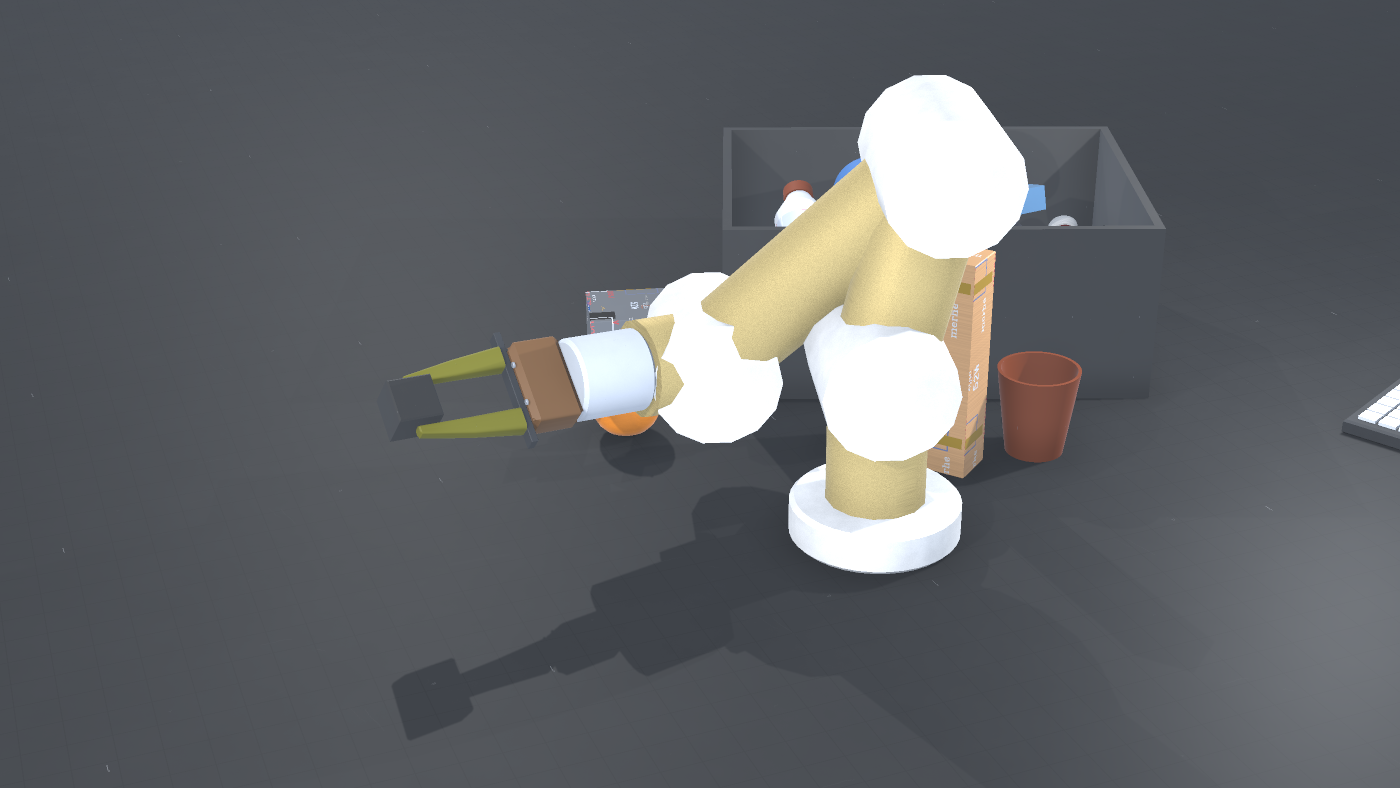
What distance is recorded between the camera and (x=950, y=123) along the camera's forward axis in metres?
1.38

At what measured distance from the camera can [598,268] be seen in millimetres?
2120

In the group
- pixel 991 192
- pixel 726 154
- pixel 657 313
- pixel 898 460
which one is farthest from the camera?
pixel 726 154

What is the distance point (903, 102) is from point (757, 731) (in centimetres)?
47.9

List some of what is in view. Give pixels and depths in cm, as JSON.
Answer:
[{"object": "cube", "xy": [408, 406], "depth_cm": 148.8}]

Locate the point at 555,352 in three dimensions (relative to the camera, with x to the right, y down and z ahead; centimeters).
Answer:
(-11.7, -3.4, 156.4)

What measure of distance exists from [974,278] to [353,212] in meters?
0.95

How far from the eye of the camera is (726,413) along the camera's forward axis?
159.4cm

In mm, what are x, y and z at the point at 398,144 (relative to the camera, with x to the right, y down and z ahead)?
(-392, -325, 2513)

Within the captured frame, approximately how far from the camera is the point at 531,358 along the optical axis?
1.55 meters

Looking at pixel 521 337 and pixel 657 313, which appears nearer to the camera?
pixel 657 313

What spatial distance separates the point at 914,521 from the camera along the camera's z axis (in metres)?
1.54

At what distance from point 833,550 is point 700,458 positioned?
0.724 feet

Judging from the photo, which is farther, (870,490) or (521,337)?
(521,337)

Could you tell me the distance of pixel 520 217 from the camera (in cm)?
226.6

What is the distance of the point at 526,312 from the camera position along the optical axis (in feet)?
6.60

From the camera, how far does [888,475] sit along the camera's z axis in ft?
5.00

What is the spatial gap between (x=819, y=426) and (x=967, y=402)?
0.570 ft
